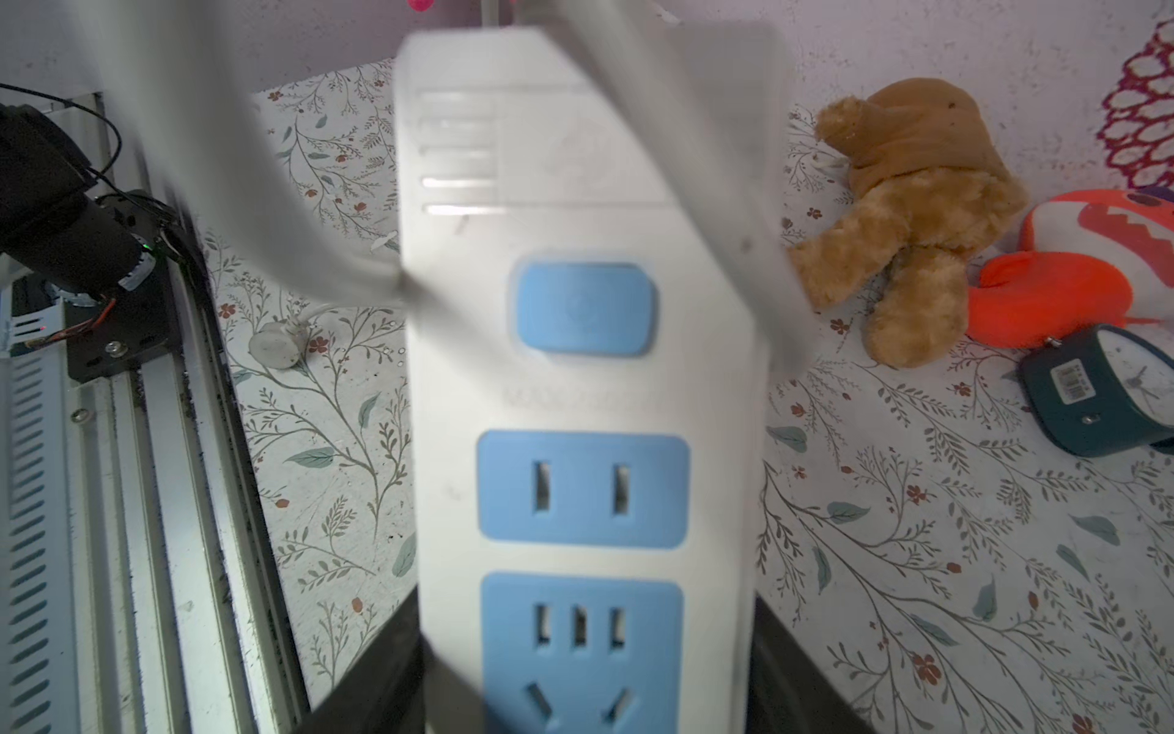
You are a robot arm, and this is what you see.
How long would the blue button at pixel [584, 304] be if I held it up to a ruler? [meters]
0.02 meters
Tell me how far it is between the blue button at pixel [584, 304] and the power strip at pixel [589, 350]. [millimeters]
7 millimeters
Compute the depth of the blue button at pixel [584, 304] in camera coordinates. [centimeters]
6 centimeters
